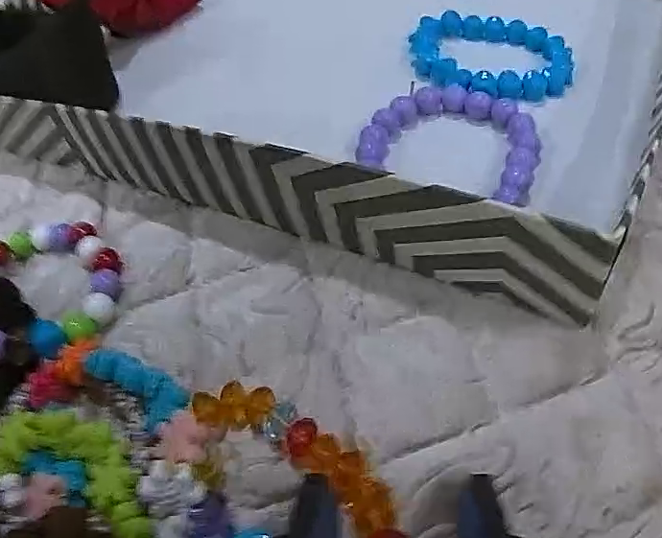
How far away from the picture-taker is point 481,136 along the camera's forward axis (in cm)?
19.0

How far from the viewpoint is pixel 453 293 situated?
6.07 inches

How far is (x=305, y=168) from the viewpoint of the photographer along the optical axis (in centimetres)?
14.4

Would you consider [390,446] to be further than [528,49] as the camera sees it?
No

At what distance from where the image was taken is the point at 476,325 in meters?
0.15

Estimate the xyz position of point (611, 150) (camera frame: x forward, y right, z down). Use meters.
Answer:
(0.180, 0.092, -0.042)

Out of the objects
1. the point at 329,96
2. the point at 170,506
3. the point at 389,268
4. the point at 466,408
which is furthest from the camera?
the point at 329,96

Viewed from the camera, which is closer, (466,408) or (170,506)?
(170,506)

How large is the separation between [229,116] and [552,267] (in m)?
0.14

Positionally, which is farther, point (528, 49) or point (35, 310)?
point (528, 49)

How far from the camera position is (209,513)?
0.12 meters

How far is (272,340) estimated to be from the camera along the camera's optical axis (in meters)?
0.15

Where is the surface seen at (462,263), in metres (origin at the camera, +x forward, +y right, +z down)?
(0.144, 0.032, -0.002)

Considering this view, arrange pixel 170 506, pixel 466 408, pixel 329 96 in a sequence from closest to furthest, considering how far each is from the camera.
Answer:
pixel 170 506
pixel 466 408
pixel 329 96

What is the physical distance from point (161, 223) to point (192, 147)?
38 millimetres

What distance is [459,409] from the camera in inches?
5.23

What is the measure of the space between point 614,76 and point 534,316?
0.404ft

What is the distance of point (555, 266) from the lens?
0.13 meters

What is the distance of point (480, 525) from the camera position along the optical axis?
9.7 centimetres

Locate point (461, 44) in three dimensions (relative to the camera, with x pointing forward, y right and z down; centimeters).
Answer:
(22.9, 5.2, -9.4)

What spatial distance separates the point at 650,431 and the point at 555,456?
2.5cm

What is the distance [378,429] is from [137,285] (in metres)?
0.09

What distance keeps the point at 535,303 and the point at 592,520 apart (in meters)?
0.06
